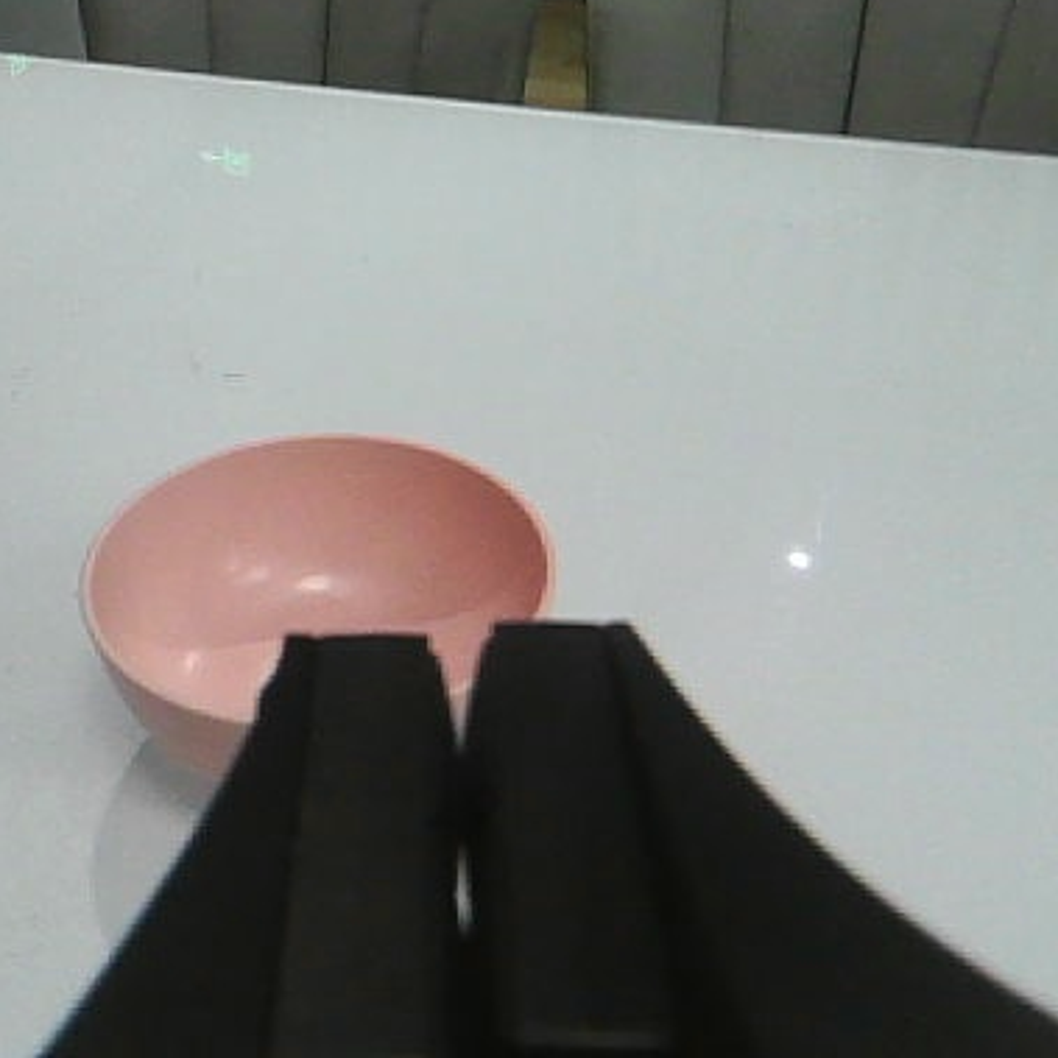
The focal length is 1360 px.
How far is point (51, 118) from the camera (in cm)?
89.6
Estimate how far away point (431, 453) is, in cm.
45.3
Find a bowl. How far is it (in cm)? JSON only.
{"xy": [314, 534], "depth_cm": 44.6}
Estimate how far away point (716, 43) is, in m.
1.213
